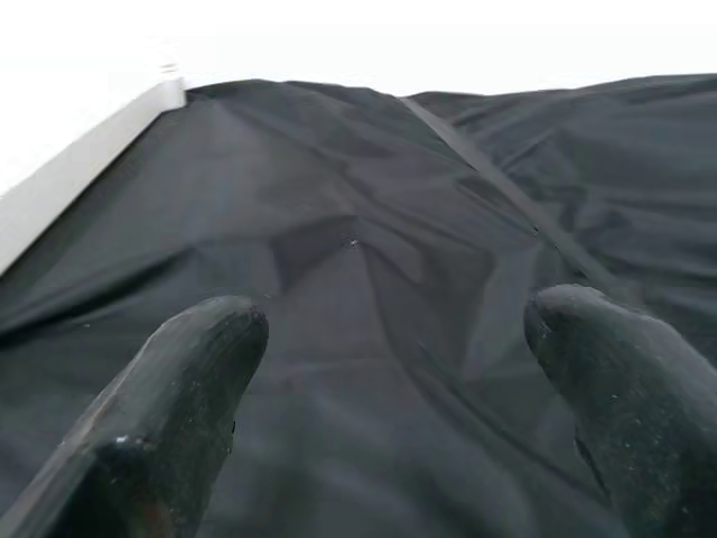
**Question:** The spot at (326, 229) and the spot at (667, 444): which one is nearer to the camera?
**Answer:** The spot at (667, 444)

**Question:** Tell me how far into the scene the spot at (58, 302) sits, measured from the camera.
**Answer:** About 0.200 m

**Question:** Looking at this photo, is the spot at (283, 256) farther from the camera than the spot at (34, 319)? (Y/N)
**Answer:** Y

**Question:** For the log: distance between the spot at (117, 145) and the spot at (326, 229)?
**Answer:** About 0.261 m

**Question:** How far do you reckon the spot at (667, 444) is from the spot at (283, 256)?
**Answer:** About 0.196 m

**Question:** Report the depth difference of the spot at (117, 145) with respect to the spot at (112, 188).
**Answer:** About 0.078 m

